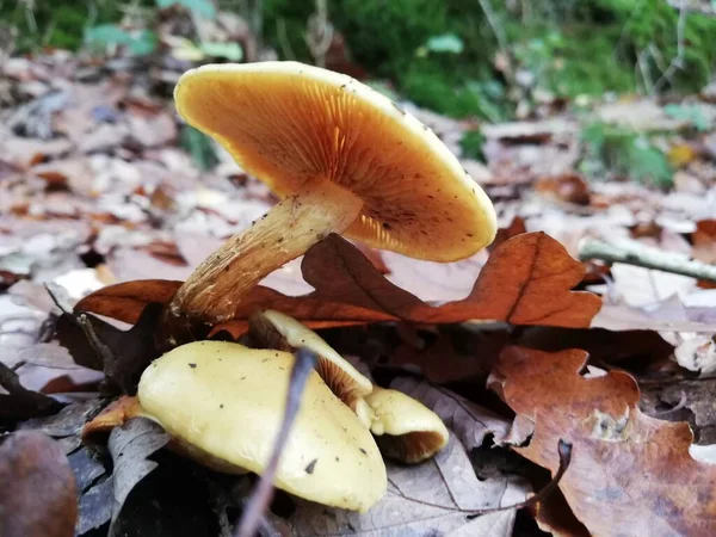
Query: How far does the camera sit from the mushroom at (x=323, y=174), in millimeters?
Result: around 181 mm
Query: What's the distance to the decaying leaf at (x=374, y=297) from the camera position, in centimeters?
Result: around 17.3 cm
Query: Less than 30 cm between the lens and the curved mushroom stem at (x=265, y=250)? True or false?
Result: true
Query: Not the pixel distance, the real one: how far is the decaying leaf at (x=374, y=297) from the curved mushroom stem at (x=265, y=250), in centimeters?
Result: around 2.3 cm
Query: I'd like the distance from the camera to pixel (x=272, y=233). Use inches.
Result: around 6.9 in
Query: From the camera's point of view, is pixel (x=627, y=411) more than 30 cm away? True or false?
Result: false
